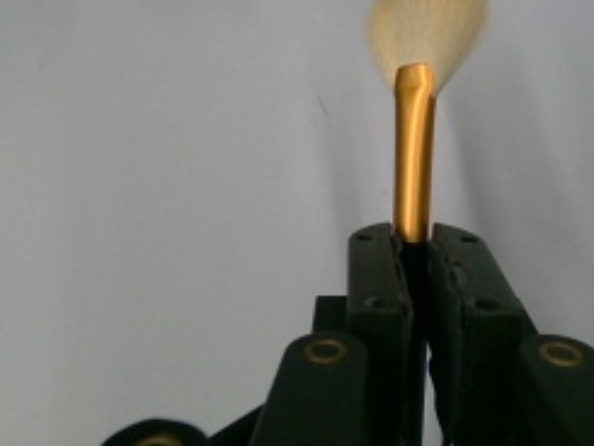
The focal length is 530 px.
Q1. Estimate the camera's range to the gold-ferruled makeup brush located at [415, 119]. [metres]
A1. About 0.089 metres

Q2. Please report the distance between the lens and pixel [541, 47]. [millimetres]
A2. About 155 millimetres

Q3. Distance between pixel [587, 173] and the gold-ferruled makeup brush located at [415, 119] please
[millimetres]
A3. About 78 millimetres

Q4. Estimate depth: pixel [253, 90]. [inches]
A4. About 6.8 inches

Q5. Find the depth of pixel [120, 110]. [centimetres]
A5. About 18.1 centimetres

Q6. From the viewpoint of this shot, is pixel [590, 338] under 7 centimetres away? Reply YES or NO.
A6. NO

